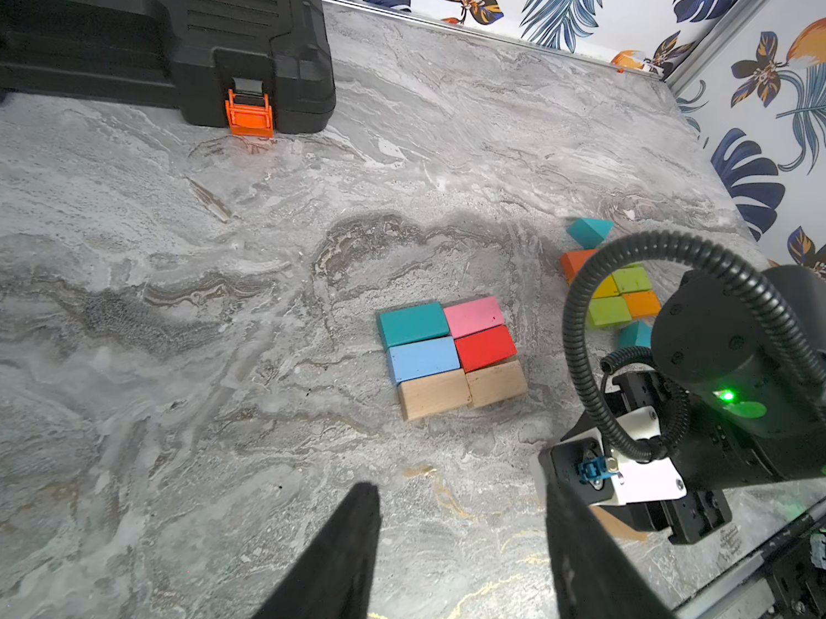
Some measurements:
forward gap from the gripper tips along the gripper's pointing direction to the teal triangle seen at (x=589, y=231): 38 cm
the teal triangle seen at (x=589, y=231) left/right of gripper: Right
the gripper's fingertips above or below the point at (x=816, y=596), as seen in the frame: Above
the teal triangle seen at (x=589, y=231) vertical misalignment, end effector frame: Down: 6 cm
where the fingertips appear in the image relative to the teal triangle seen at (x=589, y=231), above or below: Below
